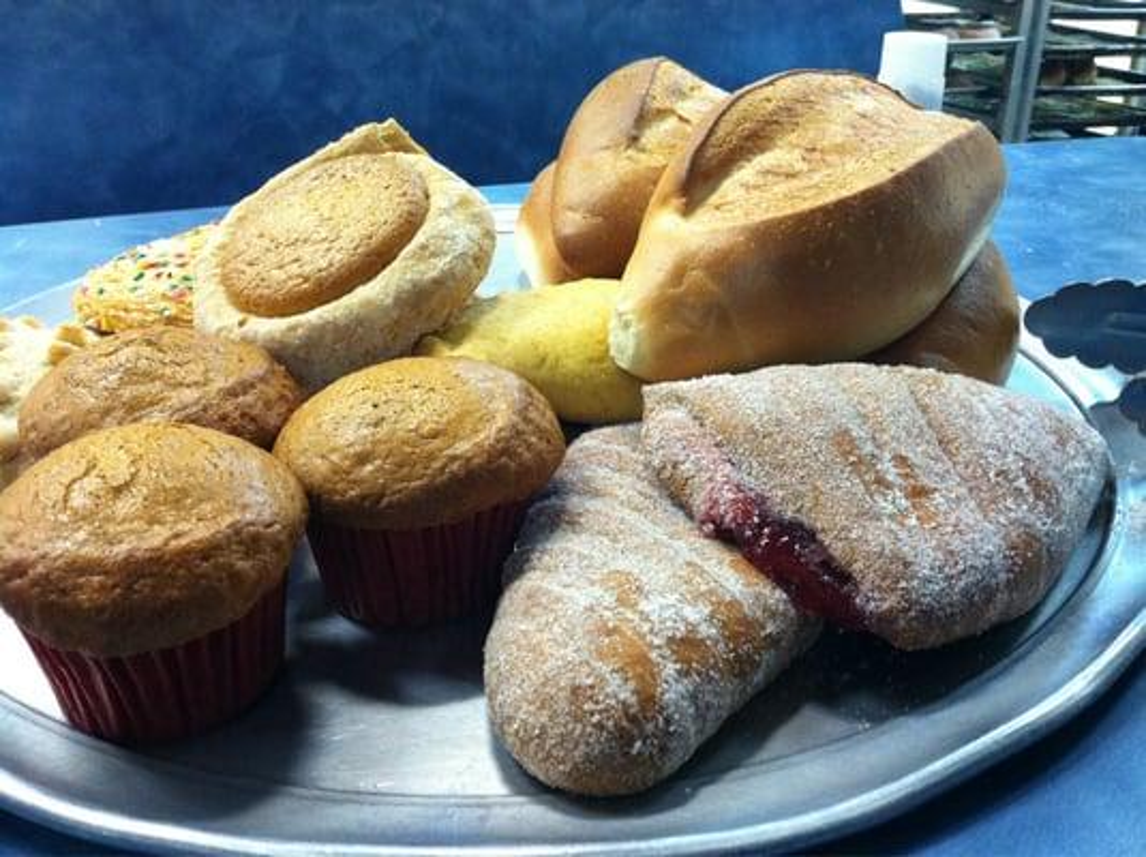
the cupcake at (418, 483) width across - 8.1 cm
the golden bread crust at (804, 228) est. width - 9.1 cm
the beige pastry dough size along longest axis - 10.1 cm
length of the golden bread crust at (804, 228) - 13.4 cm
true width of the sugar-dusted pastry at (883, 489) - 7.3 cm
